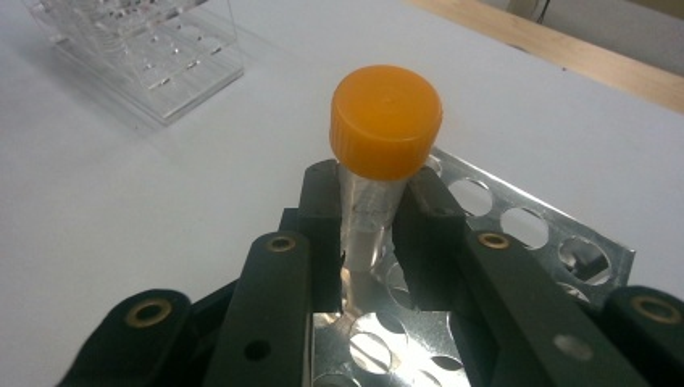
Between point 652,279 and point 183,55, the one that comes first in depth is point 652,279.
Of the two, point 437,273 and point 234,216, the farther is point 234,216.
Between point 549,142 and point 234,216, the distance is 23.7 cm.
